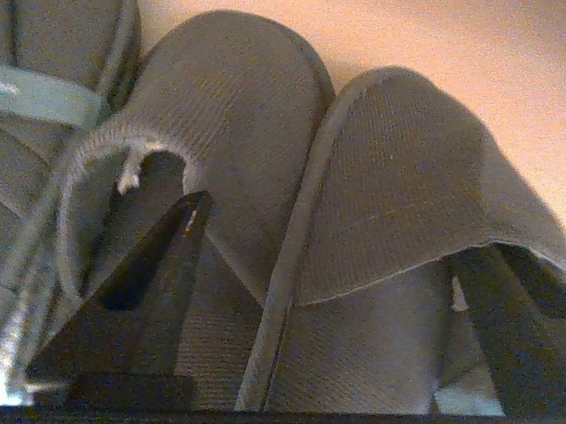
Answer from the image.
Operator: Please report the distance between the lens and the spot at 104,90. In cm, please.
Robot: Maybe 18.2 cm.
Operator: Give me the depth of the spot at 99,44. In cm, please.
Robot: Looks like 18.8 cm.
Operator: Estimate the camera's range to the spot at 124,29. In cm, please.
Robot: About 19.5 cm.
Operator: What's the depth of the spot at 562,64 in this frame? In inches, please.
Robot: Looks like 13.6 in.
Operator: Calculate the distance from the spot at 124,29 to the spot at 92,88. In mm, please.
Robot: 38 mm or so.
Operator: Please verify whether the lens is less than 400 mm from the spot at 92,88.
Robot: Yep
